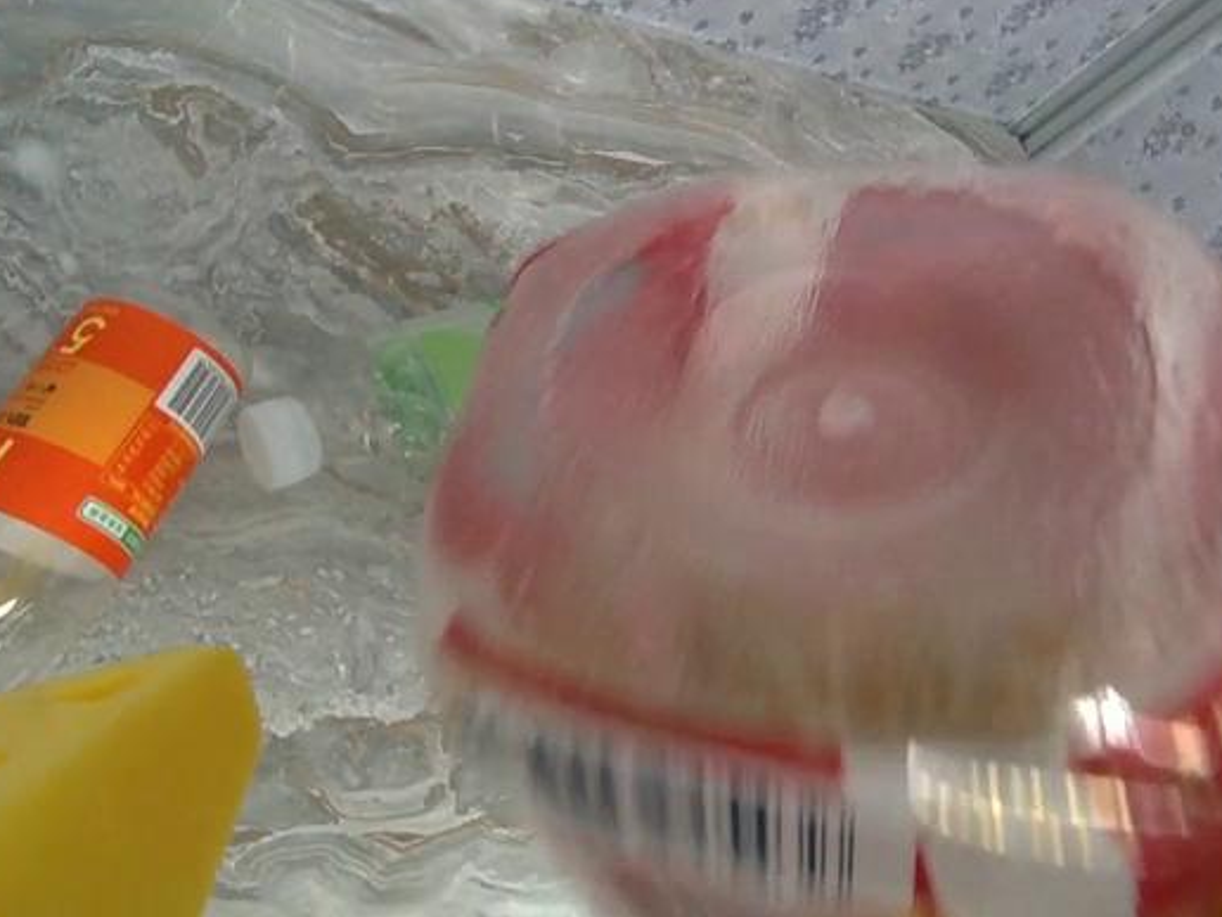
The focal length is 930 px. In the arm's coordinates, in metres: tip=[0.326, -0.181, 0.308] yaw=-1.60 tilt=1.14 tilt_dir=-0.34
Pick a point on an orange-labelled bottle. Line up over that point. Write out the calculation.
Orange-labelled bottle: at (98, 446)
Going straight down, the gripper lands at: (221, 886)
Error right in the image ~ -0.075 m
Error up in the image ~ 0.111 m
Image right, in the arm's axes = (cos(yaw), sin(yaw)) = (cos(-1.60), sin(-1.60)) = (-0.029, -1.000)
Image up, in the arm's axes = (-sin(yaw), cos(yaw)) = (1.000, -0.029)
Move = error right * image right + error up * image up = -0.075 * (-0.029, -1.000) + 0.111 * (1.000, -0.029) = (0.113, 0.072) m
New position = tip + move = (0.326, -0.181) + (0.113, 0.072) = (0.439, -0.109) m
Distance to move = sqrt(0.113**2 + 0.072**2) = 0.134 m
Already lined up (within 0.02 m)? 0.134 >= 0.02, so no
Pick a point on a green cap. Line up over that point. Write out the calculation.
Green cap: at (417, 375)
Going straight down, the gripper lands at: (221, 886)
Error right in the image ~ 0.017 m
Error up in the image ~ 0.172 m
Image right, in the arm's axes = (cos(yaw), sin(yaw)) = (cos(-1.60), sin(-1.60)) = (-0.029, -1.000)
Image up, in the arm's axes = (-sin(yaw), cos(yaw)) = (1.000, -0.029)
Move = error right * image right + error up * image up = 0.017 * (-0.029, -1.000) + 0.172 * (1.000, -0.029) = (0.172, -0.022) m
New position = tip + move = (0.326, -0.181) + (0.172, -0.022) = (0.498, -0.203) m
Distance to move = sqrt(0.172**2 + (-0.022)**2) = 0.173 m
Already lined up (within 0.02 m)? 0.173 >= 0.02, so no
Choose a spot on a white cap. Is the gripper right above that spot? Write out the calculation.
White cap: at (280, 441)
Going straight down, the gripper lands at: (221, 886)
Error right in the image ~ -0.024 m, ignoring height (the point only appears right of the landing spot because of the viewpoint)
Error up in the image ~ 0.134 m
Image right, in the arm's axes = (cos(yaw), sin(yaw)) = (cos(-1.60), sin(-1.60)) = (-0.029, -1.000)
Image up, in the arm's axes = (-sin(yaw), cos(yaw)) = (1.000, -0.029)
Move = error right * image right + error up * image up = -0.024 * (-0.029, -1.000) + 0.134 * (1.000, -0.029) = (0.135, 0.020) m
New position = tip + move = (0.326, -0.181) + (0.135, 0.020) = (0.461, -0.161) m
Distance to move = sqrt(0.135**2 + 0.020**2) = 0.136 m
Lined up (within 0.02 m)? 0.136 >= 0.02, so no
